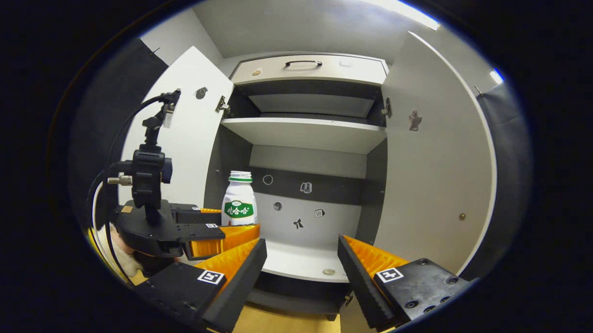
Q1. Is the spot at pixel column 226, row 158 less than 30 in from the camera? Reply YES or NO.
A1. YES.

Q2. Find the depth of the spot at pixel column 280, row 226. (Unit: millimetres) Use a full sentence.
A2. Looking through the camera, the spot at pixel column 280, row 226 is about 579 mm away.

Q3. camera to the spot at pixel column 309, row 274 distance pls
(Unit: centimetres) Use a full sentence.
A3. Measured from the camera, the spot at pixel column 309, row 274 is 32 cm away.

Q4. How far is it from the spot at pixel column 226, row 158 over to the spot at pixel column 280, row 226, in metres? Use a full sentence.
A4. Going straight from the spot at pixel column 226, row 158 to the spot at pixel column 280, row 226 covers 0.37 m.

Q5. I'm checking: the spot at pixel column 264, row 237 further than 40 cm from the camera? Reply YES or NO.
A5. YES.

